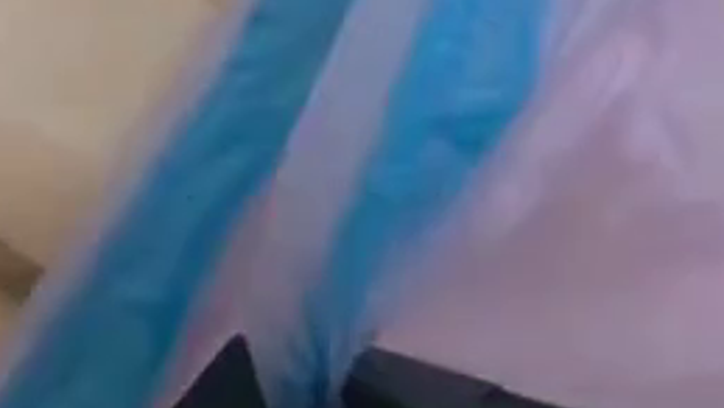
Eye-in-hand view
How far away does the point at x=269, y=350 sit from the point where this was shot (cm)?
Roughly 9.5cm from the viewpoint.

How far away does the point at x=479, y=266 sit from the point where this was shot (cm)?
Roughly 13.9cm from the viewpoint.

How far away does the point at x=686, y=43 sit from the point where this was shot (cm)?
Roughly 15.4cm from the viewpoint.

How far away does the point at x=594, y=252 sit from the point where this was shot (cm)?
Roughly 14.8cm from the viewpoint.

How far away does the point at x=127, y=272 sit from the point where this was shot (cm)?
Roughly 12.1cm from the viewpoint.

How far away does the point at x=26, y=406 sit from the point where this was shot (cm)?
Roughly 11.7cm from the viewpoint.

